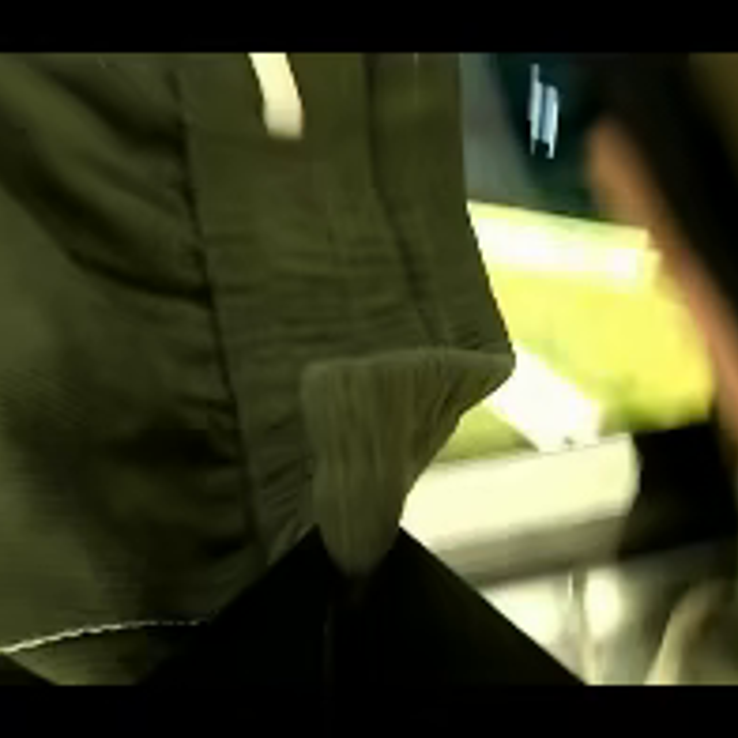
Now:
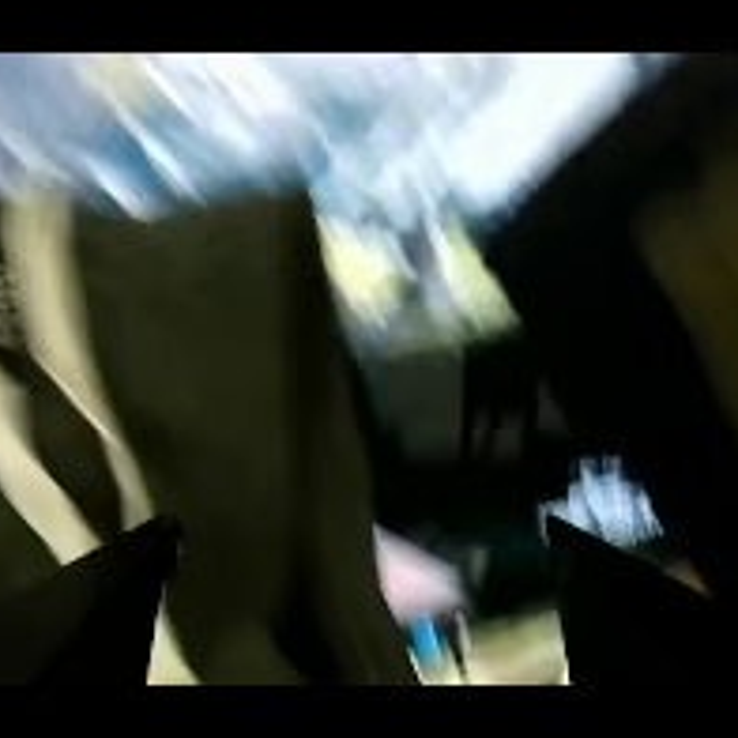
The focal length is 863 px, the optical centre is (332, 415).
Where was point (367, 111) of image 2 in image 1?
out of view
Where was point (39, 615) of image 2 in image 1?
on the gripper
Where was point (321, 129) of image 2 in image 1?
out of view
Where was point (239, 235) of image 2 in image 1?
out of view
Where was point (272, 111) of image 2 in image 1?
out of view
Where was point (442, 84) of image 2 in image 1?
out of view
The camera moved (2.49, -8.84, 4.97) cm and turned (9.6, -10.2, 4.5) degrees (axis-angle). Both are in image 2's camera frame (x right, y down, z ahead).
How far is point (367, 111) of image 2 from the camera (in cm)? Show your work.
In image 1: out of view, so can't triangulate
Depth by eye ~ 31.8 cm
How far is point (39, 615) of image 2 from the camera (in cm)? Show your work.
In image 1: it moves with the camera, so can't triangulate
Depth by eye ~ 13.9 cm
